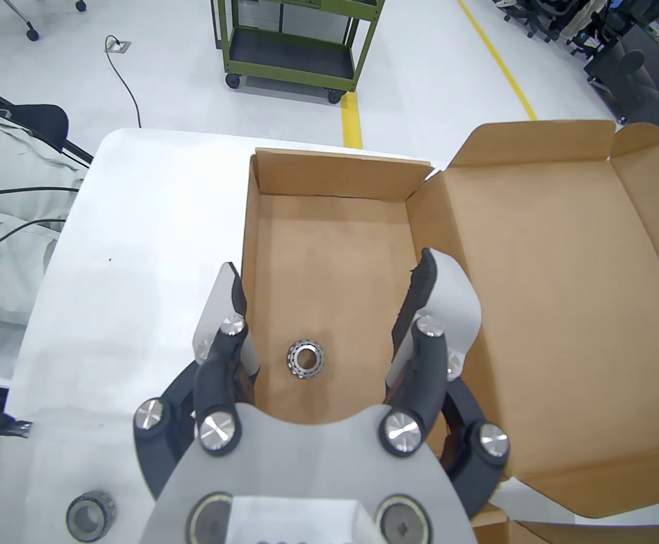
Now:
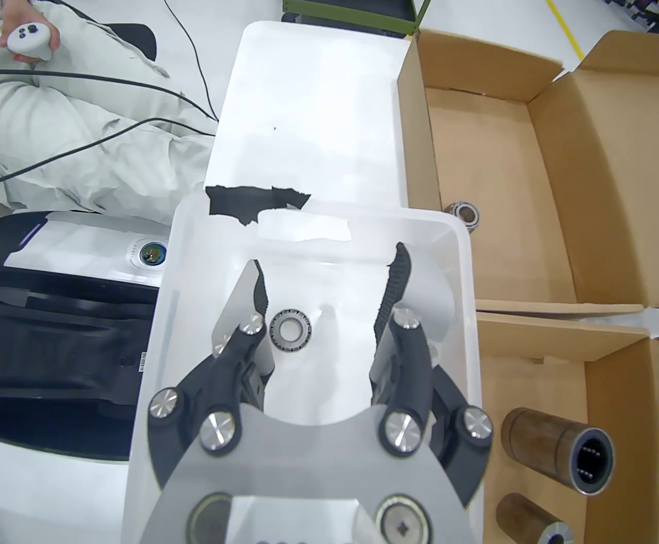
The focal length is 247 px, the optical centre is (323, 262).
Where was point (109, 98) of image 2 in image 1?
out of view
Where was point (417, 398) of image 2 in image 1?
on the gripper
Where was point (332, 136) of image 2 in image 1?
[172, 263]
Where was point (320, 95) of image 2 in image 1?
[168, 213]
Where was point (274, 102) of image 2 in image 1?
[115, 226]
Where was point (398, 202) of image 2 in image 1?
hidden
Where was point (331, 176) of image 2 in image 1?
[162, 315]
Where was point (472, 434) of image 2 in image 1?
on the gripper
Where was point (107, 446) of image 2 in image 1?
out of view
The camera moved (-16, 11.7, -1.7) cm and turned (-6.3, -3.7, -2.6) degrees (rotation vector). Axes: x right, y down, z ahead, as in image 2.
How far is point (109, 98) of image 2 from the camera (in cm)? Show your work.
Match in image 1: out of view, so can't triangulate
Depth ≈ 40.9 cm
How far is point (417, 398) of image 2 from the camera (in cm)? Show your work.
Match in image 1: it moves with the camera, so can't triangulate
Depth ≈ 6.3 cm
